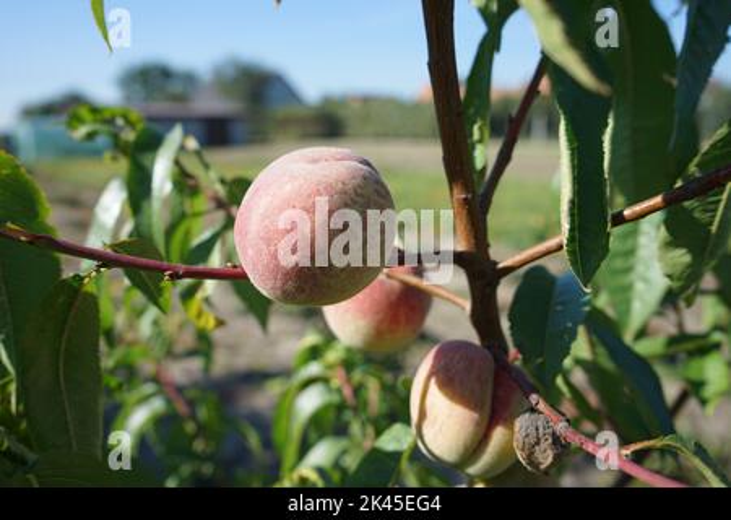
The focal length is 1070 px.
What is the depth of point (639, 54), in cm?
55.3
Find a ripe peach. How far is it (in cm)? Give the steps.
Position in the image: (315, 229)
Edge pixels: (272, 298), (348, 150)
Apparent span = sqrt((348 - 272)^2 + (298 - 150)^2) = 166 px
Actual span: about 7.0 cm
Depth = focal length * actual span / apparent span = 1070 * 7.0 / 166 = 45.1 cm
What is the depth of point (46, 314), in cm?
51.1
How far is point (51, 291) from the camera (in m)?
0.50
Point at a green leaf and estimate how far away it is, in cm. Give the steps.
Position in the image: (582, 174)
Edge pixels: (562, 70), (587, 285)
Apparent span = sqrt((587 - 562)^2 + (285 - 70)^2) = 216 px
Actual span: about 8.4 cm
Depth = focal length * actual span / apparent span = 1070 * 8.4 / 216 = 41.6 cm
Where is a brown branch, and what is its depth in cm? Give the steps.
Position in the image: (575, 434)
Edge pixels: (494, 355), (686, 486)
Apparent span = sqrt((686 - 494)^2 + (486 - 355)^2) = 232 px
Actual span: about 9.4 cm
Depth = focal length * actual span / apparent span = 1070 * 9.4 / 232 = 43.4 cm
